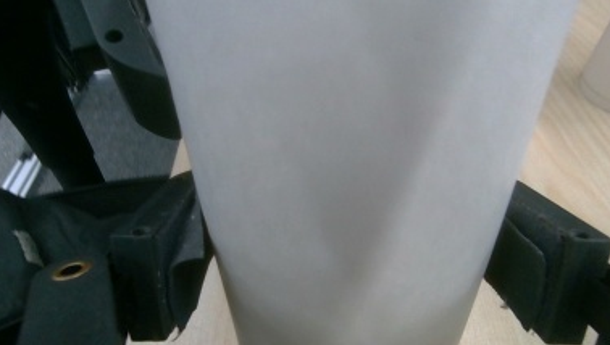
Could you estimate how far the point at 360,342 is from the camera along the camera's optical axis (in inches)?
2.80

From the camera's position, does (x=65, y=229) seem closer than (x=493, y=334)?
No

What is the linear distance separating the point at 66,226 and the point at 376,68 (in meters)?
0.363

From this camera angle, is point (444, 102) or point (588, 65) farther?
point (588, 65)

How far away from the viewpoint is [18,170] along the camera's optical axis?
3.324 feet

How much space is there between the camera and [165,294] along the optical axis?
2.63 inches

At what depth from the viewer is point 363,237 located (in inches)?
2.24

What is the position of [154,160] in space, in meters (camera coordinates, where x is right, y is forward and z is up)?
(-0.452, 1.051, 0.037)

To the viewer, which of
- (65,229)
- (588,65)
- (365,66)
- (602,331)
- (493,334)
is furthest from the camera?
(65,229)

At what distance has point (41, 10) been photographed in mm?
318

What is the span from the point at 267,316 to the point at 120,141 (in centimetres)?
117.6

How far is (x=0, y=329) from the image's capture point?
0.239m

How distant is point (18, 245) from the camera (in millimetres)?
280

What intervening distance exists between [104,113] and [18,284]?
3.459 feet

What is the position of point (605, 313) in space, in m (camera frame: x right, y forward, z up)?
(0.053, 0.062, -0.025)

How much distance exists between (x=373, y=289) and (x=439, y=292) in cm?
1.4

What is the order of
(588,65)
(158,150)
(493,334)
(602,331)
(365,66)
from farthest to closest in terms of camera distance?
(158,150)
(588,65)
(493,334)
(602,331)
(365,66)

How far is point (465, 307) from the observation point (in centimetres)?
7.6

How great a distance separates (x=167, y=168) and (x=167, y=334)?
1.040 m

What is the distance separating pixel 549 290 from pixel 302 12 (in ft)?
0.224

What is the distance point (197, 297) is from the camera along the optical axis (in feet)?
0.251

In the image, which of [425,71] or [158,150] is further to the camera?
[158,150]

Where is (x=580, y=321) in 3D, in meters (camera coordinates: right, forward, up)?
(0.053, 0.067, -0.029)
